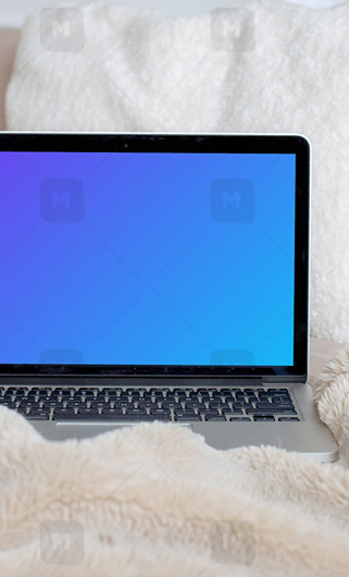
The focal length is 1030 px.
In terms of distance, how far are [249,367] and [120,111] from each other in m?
0.38

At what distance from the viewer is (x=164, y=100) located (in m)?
1.18

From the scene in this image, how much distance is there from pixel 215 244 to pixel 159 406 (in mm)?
176

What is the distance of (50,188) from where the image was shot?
0.98m

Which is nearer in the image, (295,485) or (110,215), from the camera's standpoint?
(295,485)

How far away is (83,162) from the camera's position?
98cm

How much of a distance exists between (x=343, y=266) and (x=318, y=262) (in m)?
0.03

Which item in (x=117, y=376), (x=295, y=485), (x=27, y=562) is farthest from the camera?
(x=117, y=376)

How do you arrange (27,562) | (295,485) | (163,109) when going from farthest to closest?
1. (163,109)
2. (295,485)
3. (27,562)

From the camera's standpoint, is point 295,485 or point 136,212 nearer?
point 295,485

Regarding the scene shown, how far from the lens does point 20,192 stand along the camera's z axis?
0.98m

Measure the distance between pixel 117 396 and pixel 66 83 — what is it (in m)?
0.47

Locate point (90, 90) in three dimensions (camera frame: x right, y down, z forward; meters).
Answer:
(-0.10, -0.23, 1.20)

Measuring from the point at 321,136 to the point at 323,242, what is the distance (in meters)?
0.12

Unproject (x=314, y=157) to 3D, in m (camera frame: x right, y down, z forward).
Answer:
(0.15, -0.14, 1.11)

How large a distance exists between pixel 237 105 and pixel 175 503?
2.23 ft

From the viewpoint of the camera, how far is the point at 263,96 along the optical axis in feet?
3.75

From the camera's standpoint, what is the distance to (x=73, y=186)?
979 millimetres

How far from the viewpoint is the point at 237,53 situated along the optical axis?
119 centimetres

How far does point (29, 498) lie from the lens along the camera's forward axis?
0.56 metres

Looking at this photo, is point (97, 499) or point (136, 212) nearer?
point (97, 499)

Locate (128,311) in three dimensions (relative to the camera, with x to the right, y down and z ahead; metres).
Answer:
(-0.04, 0.02, 0.96)

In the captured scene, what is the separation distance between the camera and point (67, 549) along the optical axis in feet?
1.77
